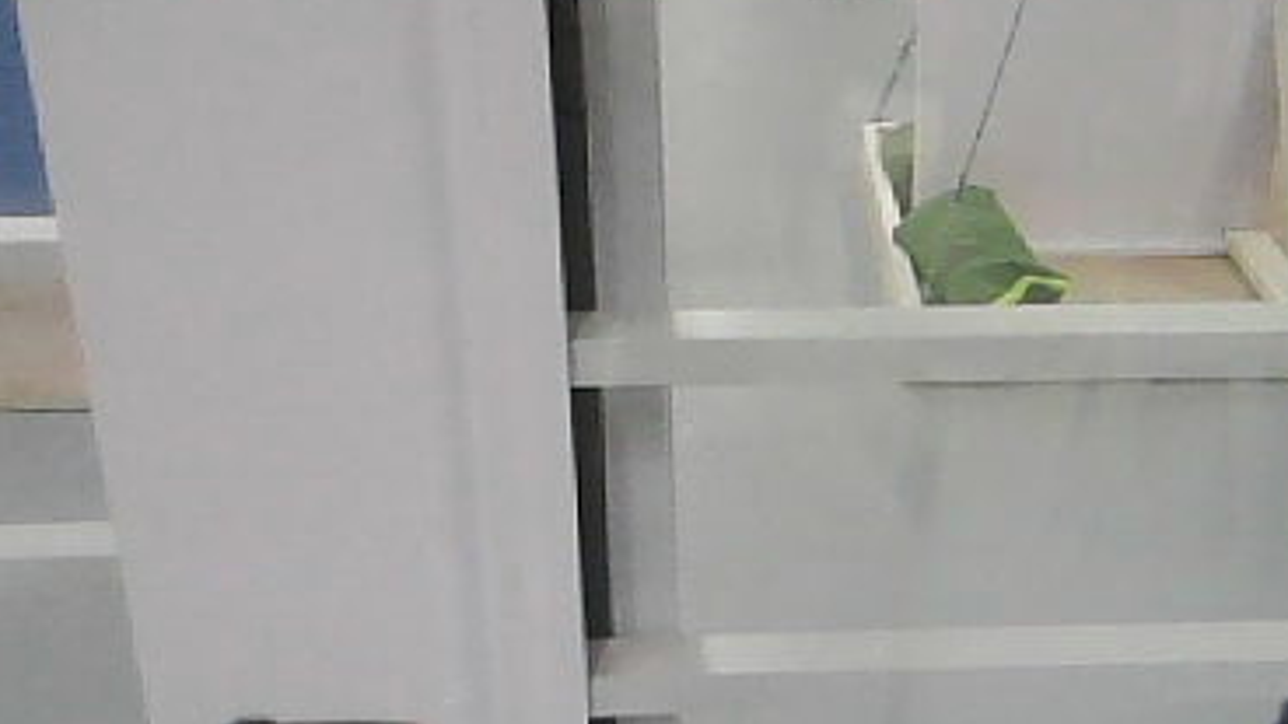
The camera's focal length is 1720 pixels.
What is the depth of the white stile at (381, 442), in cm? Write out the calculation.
Actual size ≈ 8.2 cm
Edges: (101, 464), (569, 428)
Size in pixels = sqrt((569 - 101)^2 + (464 - 428)^2) = 469 px
Depth = focal length * actual size / size in pixels = 1720 * 8.2 / 469 = 30.1 cm
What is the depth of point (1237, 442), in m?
0.32
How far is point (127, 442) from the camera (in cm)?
29.8
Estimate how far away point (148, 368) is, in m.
0.29
